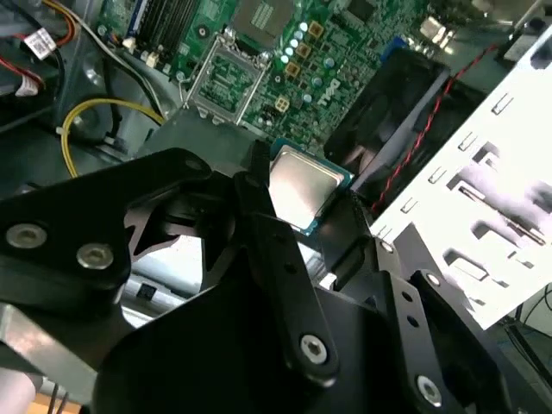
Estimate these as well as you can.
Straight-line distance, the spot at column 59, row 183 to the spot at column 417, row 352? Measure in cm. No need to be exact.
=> 9 cm
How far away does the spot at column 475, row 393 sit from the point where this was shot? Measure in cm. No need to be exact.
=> 9 cm
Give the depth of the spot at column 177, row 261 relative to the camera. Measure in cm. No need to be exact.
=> 23 cm
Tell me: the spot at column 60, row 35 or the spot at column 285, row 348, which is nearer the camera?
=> the spot at column 285, row 348
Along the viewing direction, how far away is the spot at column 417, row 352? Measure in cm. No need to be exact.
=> 7 cm
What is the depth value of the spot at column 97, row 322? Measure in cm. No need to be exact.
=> 6 cm
